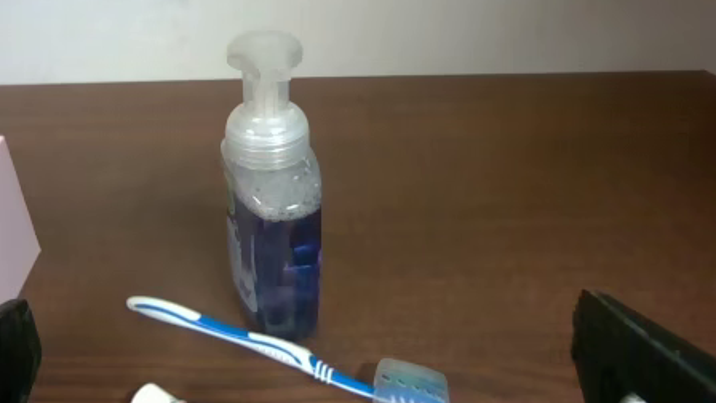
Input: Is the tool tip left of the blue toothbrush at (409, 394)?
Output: yes
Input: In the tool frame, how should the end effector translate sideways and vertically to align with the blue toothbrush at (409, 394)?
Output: 5.9 centimetres right and 14.6 centimetres down
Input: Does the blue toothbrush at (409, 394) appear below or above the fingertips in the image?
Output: below
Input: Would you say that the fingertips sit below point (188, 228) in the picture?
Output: yes
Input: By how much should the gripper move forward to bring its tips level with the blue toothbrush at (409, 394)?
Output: 10.5 centimetres
